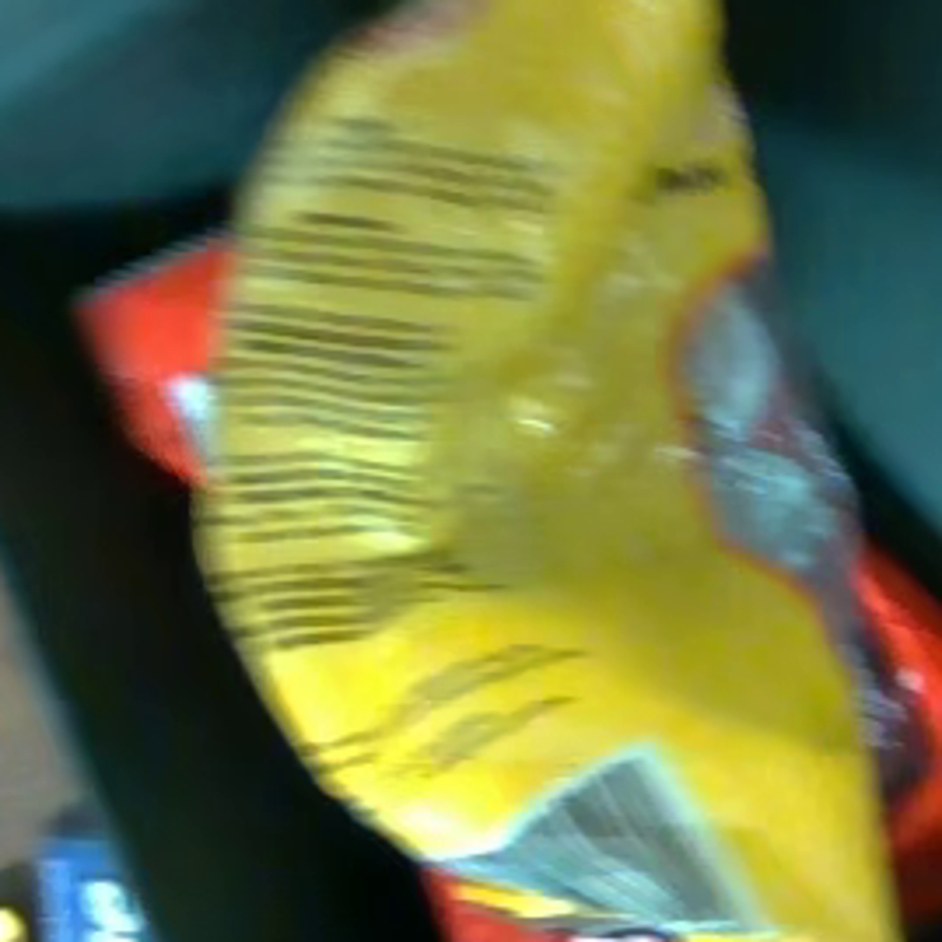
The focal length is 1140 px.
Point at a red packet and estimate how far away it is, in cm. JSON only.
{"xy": [940, 712], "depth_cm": 16.6}
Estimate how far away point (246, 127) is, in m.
0.200
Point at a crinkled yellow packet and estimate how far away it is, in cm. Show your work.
Location: (502, 449)
Endpoints: (198, 487), (771, 369)
Span in the image = sqrt((771 - 198)^2 + (487 - 369)^2) = 585 px
Real span ≈ 6.9 cm
Depth = focal length * real span / span in the image = 1140 * 6.9 / 585 = 13.4 cm
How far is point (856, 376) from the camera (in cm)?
19.9
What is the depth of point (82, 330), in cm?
20.0
